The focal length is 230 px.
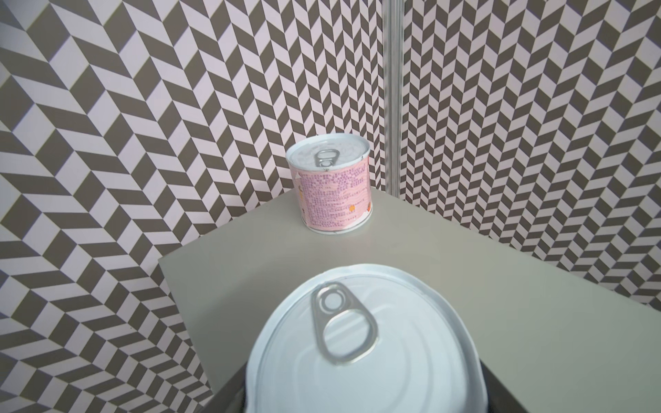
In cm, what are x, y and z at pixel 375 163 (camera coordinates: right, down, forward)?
(5.8, -15.6, 62.7)

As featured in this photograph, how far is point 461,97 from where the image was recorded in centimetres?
48.3

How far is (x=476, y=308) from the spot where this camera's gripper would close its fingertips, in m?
0.097

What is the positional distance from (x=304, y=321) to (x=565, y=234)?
2.026 ft

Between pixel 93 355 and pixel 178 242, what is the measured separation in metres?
0.157

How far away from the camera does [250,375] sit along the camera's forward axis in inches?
2.89

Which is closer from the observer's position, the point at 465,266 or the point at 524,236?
the point at 465,266

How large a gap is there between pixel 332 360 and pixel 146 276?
35.4 centimetres

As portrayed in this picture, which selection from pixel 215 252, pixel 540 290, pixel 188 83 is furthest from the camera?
pixel 188 83

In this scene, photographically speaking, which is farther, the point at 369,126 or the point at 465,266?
the point at 369,126

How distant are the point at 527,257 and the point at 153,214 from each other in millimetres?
405

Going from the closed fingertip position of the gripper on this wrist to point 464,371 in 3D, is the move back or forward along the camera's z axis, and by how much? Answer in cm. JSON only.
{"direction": "back", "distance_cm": 2.0}

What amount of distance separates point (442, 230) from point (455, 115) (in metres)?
0.407

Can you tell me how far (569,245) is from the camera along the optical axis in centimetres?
49.9

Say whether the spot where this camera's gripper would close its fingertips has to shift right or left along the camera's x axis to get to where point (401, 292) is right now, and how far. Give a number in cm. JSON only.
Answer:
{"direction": "right", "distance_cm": 2.1}

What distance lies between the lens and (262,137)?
1.220ft

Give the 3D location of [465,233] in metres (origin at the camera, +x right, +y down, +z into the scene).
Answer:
(0.097, 0.006, 0.202)

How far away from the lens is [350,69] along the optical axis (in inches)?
18.11

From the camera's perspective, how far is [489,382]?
0.225ft

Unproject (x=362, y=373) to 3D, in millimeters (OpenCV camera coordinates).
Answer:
(2, 46, 77)

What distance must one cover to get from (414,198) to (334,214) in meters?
0.540

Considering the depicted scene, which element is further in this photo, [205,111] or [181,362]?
[181,362]

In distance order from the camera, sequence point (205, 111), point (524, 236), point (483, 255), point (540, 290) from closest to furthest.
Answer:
point (540, 290), point (483, 255), point (205, 111), point (524, 236)

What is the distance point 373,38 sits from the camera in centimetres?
47.2

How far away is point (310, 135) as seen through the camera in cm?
44.4

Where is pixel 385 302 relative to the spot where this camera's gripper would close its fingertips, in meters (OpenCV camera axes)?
(0.014, -0.020, 0.004)

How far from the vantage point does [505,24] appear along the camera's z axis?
1.270 ft
